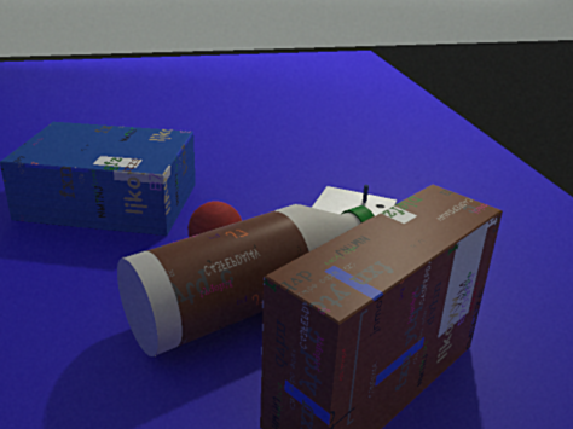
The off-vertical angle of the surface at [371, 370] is 0 degrees.
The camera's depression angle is 30 degrees.
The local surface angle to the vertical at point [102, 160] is 90 degrees.
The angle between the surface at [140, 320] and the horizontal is 90 degrees.
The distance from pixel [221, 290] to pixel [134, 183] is 15 cm.
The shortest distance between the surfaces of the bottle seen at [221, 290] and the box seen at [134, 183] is 8 cm.
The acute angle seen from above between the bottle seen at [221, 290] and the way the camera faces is 53 degrees.
